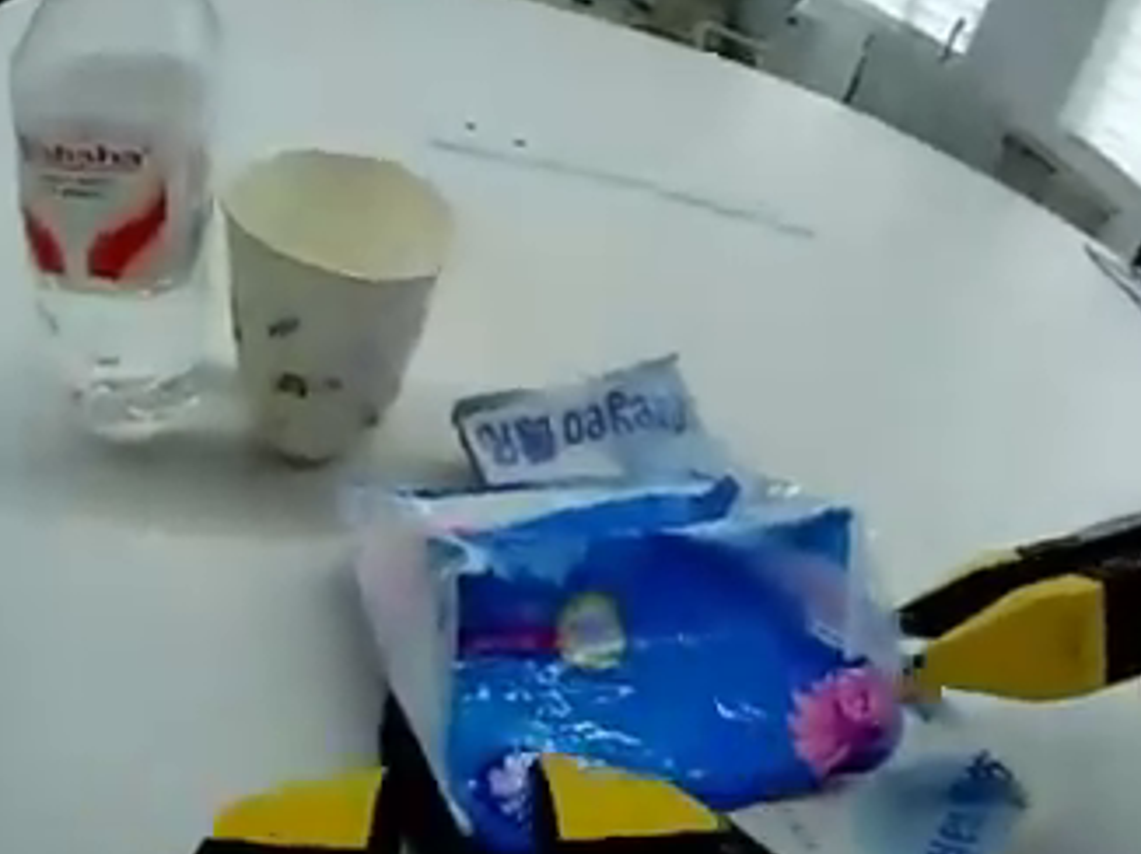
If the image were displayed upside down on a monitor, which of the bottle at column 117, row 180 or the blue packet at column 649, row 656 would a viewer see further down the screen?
The bottle
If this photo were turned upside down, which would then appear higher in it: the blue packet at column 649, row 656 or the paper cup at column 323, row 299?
The blue packet
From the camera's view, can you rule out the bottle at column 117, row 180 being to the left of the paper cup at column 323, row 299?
No
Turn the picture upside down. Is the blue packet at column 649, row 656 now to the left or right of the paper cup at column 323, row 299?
Left
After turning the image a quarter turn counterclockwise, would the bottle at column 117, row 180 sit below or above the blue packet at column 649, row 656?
Below
